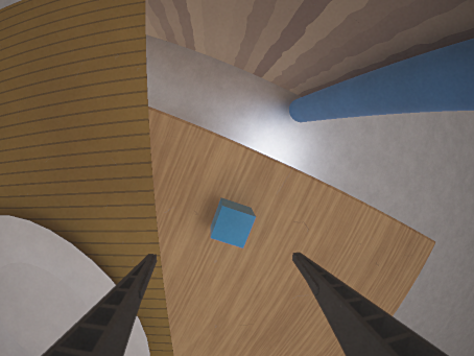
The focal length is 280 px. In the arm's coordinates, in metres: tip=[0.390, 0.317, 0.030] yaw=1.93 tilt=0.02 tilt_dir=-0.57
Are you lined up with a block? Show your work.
Block: at (232, 222)
Where the gripper would land: (222, 227)
Gap right in the picture ≈ 0.007 m
Gap up in the picture ≈ 0.004 m
Picture right, in the arm's axes = (cos(yaw), sin(yaw)) = (cos(1.93), sin(1.93)) = (-0.352, 0.936)
Picture up, in the arm's axes = (-sin(yaw), cos(yaw)) = (-0.936, -0.352)
Move = gap right × picture right + gap up × picture up = 0.007 × (-0.352, 0.936) + 0.004 × (-0.936, -0.352) = (-0.006, 0.005) m
Target = tip + move = (0.390, 0.317) + (-0.006, 0.005) = (0.384, 0.322) m
Distance to move = √((-0.006)² + 0.005²) = 0.008 m
Lined up (within 0.02 m)? 0.008 < 0.02, so yes
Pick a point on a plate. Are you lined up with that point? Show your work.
Plate: at (30, 291)
Where the gripper would land: (222, 227)
Gap right in the picture ≈ -0.189 m
Gap up in the picture ≈ -0.084 m
Picture right, in the arm's axes = (cos(yaw), sin(yaw)) = (cos(1.93), sin(1.93)) = (-0.352, 0.936)
Picture up, in the arm's axes = (-sin(yaw), cos(yaw)) = (-0.936, -0.352)
Move = gap right × picture right + gap up × picture up = -0.189 × (-0.352, 0.936) + (-0.084) × (-0.936, -0.352) = (0.145, -0.147) m
Target = tip + move = (0.390, 0.317) + (0.145, -0.147) = (0.535, 0.170) m
Distance to move = √(0.145² + (-0.147)²) = 0.206 m
Lined up (within 0.02 m)? 0.206 ≥ 0.02, so no
